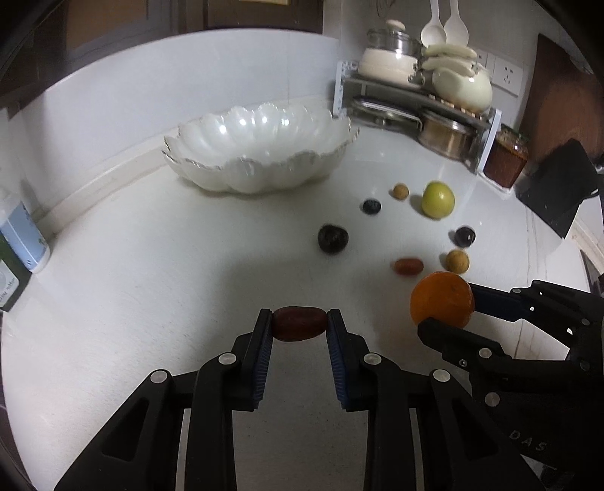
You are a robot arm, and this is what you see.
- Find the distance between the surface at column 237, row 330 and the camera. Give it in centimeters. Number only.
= 16.9
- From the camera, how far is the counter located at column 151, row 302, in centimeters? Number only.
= 17.9
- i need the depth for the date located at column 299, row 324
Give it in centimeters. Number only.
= 11.3
